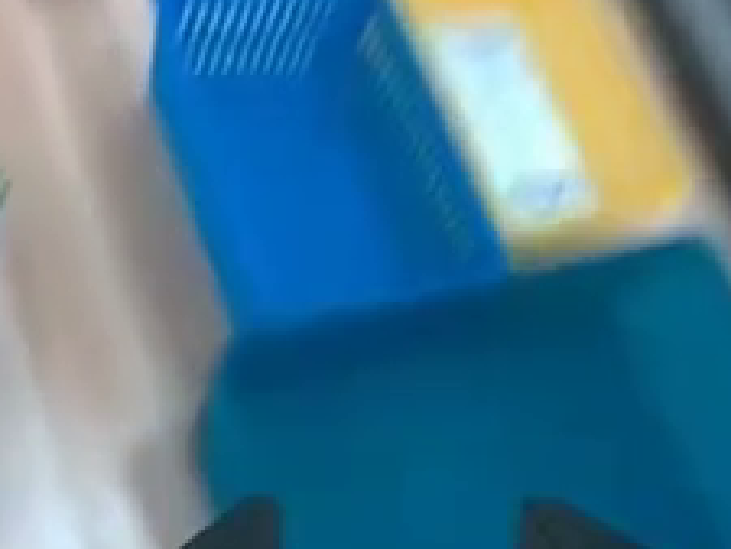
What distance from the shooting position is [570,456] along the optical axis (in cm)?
48.3

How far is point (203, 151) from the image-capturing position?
40.7cm

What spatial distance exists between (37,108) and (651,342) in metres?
0.303

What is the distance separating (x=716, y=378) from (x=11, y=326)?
12.23 inches

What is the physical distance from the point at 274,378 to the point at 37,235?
0.111 m

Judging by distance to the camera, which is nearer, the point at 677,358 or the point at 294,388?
the point at 294,388

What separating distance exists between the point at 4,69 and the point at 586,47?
0.278 m

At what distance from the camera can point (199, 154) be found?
0.414m

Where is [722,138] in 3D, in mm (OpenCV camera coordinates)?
(199, -75, 612)

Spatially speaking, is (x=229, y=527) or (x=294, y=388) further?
(x=294, y=388)

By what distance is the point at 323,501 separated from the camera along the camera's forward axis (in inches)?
16.51

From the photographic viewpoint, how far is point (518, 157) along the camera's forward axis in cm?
52.5

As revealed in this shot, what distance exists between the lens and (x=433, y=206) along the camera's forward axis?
18.42 inches

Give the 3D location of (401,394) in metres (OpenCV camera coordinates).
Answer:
(0.014, 0.052, 0.455)

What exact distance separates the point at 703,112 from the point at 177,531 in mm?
397

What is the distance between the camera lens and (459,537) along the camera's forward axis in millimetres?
440

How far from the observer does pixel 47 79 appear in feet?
1.474

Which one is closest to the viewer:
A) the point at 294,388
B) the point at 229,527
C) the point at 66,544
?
the point at 229,527

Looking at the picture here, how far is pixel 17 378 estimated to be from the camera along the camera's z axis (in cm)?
38.8

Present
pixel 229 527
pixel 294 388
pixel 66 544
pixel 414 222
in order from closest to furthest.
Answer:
pixel 229 527 < pixel 66 544 < pixel 294 388 < pixel 414 222

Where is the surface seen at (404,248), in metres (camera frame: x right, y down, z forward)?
(0.017, -0.011, 0.486)

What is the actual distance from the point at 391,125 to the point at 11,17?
0.564 ft
